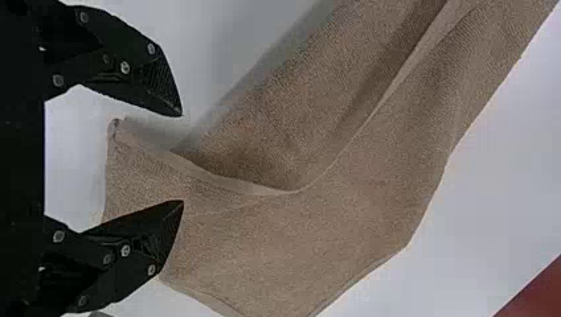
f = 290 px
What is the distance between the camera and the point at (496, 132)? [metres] 0.293 m
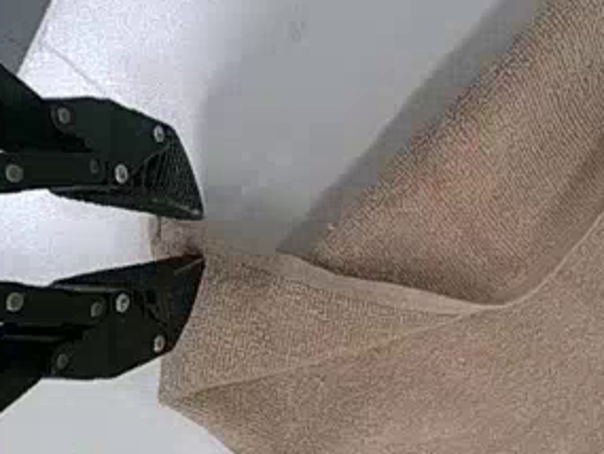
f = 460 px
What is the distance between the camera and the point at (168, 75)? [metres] 0.202 m
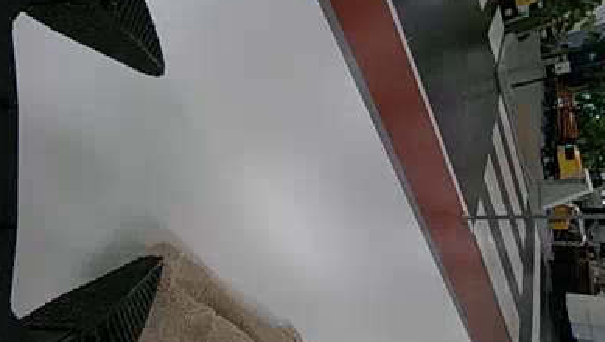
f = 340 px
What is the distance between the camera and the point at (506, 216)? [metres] 3.223 m
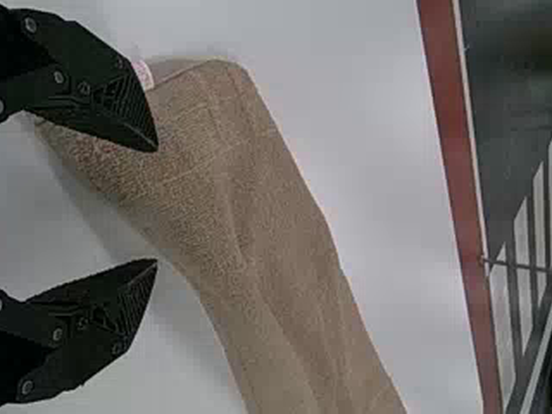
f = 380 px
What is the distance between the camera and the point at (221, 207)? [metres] 0.244 m
